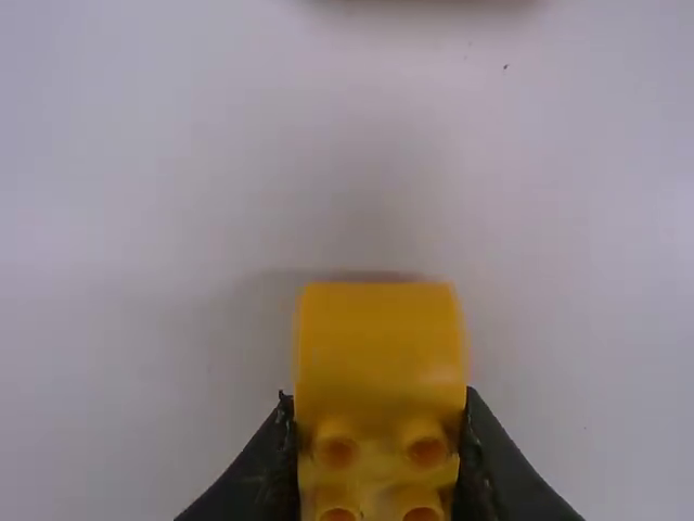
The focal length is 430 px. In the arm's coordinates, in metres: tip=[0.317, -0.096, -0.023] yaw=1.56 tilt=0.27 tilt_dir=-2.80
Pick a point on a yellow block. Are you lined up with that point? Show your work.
Yellow block: at (380, 342)
Spot straight below the gripper: (358, 418)
Error right in the picture ≈ 0.005 m
Error up in the picture ≈ 0.024 m
Picture right, in the arm's axes = (cos(yaw), sin(yaw)) = (cos(1.56), sin(1.56)) = (0.011, 1.000)
Picture up, in the arm's axes = (-sin(yaw), cos(yaw)) = (-1.000, 0.011)
Move = error right × picture right + error up × picture up = 0.005 × (0.011, 1.000) + 0.024 × (-1.000, 0.011) = (-0.024, 0.005) m
New position = tip + move = (0.317, -0.096) + (-0.024, 0.005) = (0.293, -0.091) m
Length of the move = √((-0.024)² + 0.005²) = 0.025 m
Lined up (within 0.02 m)? 0.025 ≥ 0.02, so no
